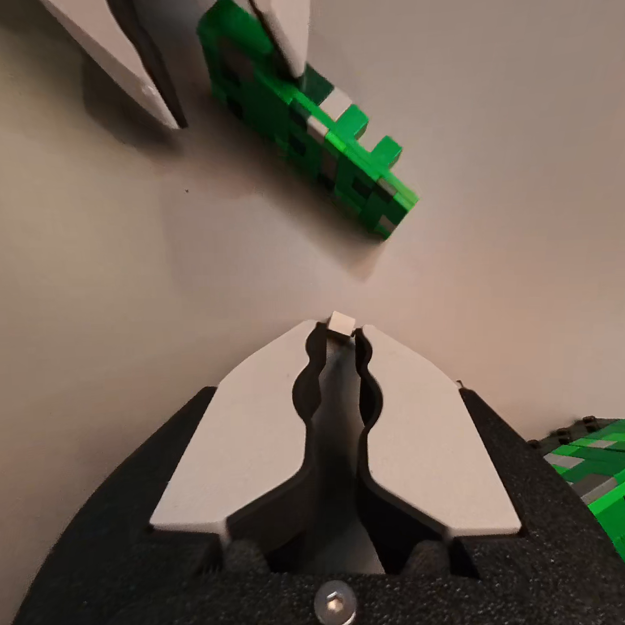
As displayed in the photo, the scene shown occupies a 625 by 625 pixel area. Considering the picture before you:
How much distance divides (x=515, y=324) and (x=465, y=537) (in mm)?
134

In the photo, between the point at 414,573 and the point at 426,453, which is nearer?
the point at 414,573

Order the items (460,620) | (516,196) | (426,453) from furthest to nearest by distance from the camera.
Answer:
1. (516,196)
2. (426,453)
3. (460,620)

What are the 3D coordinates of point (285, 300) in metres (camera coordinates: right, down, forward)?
(-0.010, -0.004, 0.149)

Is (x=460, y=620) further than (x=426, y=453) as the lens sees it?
No

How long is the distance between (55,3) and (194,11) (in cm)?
7.6

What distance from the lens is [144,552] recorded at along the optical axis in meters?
0.057

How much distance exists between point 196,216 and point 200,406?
9.0cm

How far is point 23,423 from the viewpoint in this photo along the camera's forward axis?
122mm

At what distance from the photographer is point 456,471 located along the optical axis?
0.067 m

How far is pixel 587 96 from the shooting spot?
0.216 metres

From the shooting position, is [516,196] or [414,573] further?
[516,196]

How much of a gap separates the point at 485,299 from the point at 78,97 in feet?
0.615

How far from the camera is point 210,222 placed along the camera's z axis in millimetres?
153

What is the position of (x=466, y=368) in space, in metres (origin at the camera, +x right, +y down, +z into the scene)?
(0.069, 0.026, 0.154)

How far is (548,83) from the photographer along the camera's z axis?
0.696 ft

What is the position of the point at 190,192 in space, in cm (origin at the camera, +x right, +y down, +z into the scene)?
(-4.7, -4.6, 15.5)

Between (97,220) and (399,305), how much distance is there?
0.122 meters

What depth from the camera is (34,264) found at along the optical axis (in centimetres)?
13.7

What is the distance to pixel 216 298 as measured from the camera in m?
0.145

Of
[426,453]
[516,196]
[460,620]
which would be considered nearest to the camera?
[460,620]

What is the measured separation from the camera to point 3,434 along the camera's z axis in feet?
0.393

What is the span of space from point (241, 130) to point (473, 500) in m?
0.165
